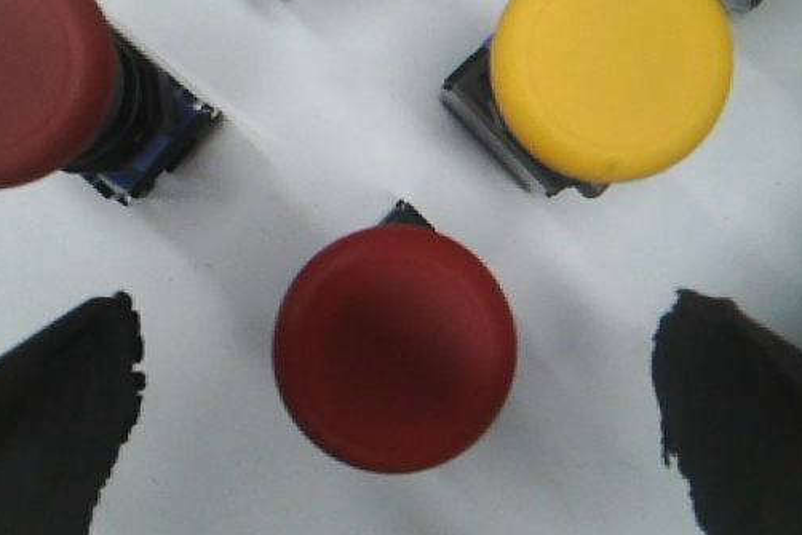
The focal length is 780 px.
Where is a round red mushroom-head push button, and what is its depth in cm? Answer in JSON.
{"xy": [393, 344], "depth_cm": 12.1}
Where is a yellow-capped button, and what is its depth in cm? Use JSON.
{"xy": [612, 58], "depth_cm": 12.4}
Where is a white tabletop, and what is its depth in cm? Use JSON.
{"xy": [417, 13], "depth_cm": 19.9}
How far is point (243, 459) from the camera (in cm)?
19.3
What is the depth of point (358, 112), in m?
0.198
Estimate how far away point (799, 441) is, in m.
0.085
